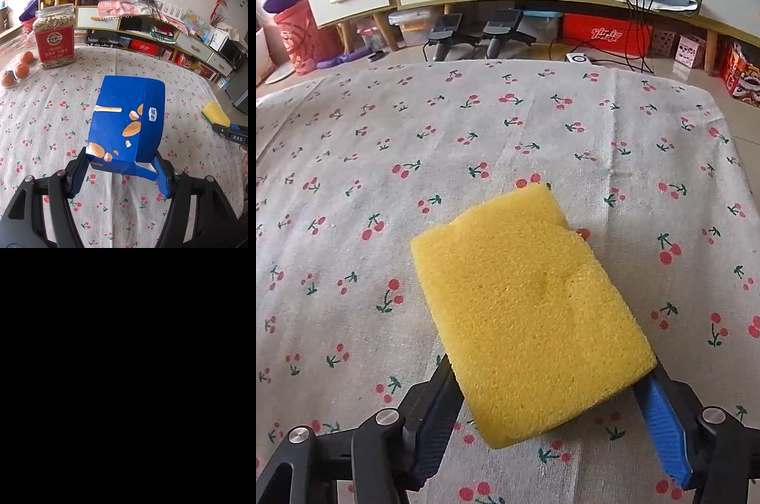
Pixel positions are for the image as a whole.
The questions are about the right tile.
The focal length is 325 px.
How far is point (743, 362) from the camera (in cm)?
13.2
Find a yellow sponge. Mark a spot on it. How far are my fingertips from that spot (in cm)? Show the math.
Where the fingertips would meet: at (553, 360), depth: about 12.9 cm
Yellow sponge: at (533, 311), depth: about 10.3 cm
Forward = object depth - fingertip depth = 10.3 - 12.9 = -2.6 cm
Right of the fingertips: about -0.7 cm
Down from the fingertips: about -2.3 cm
Distance = sqrt(forward^2 + right^2 + down^2) = sqrt((-2.6)^2 + (-0.7)^2 + (-2.3)^2) = 3.5 cm
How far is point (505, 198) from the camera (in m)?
0.124
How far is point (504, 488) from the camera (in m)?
0.105
